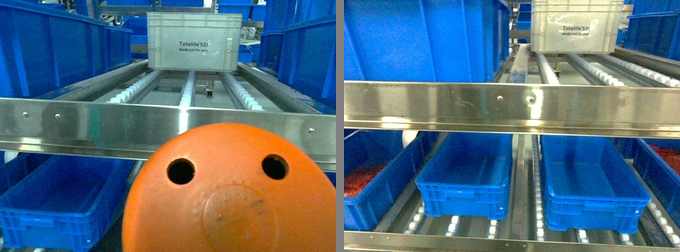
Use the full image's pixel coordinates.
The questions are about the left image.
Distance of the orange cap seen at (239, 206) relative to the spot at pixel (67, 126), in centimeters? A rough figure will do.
The distance is about 38 centimeters.

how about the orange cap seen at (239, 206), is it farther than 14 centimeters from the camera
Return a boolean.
False

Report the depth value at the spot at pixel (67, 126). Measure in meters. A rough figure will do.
Roughly 0.40 meters.

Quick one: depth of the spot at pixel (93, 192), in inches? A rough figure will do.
I'd estimate 41 inches.

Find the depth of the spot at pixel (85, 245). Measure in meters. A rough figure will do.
Roughly 0.73 meters.

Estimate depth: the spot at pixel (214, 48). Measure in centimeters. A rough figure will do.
97 centimeters.

